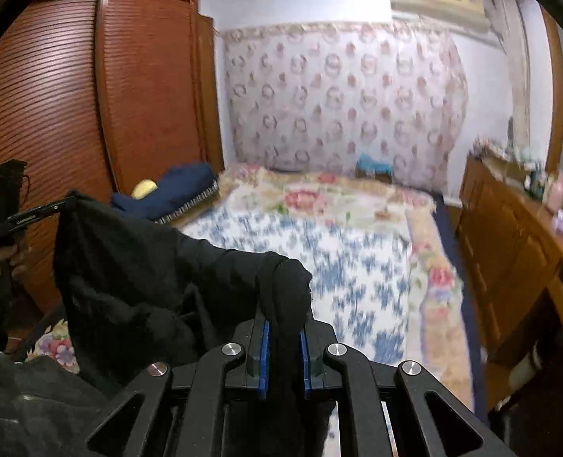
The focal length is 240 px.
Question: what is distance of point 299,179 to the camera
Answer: 1.52 m

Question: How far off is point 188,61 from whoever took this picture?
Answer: 1.19 m

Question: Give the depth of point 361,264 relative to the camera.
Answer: 0.44 m

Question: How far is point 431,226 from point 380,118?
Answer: 1.14 m

